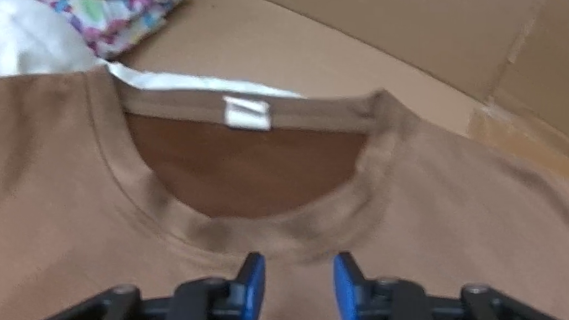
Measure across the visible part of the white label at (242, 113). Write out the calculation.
Real size ≈ 2.8 cm
Endpoints: (224, 112), (269, 115)
Apparent size = √((269 − 224)² + (115 − 112)²) = 45 px
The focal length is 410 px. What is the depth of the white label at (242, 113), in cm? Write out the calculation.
Depth = focal length × real size ÷ apparent size = 410 × 2.8 ÷ 45 = 25.5 cm
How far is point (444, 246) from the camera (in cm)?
21.1
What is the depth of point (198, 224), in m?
0.201
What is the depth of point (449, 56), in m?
0.321
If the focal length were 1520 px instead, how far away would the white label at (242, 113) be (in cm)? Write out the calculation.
Depth = focal length × real size ÷ apparent size = 1520 × 2.8 ÷ 45 = 94.6 cm
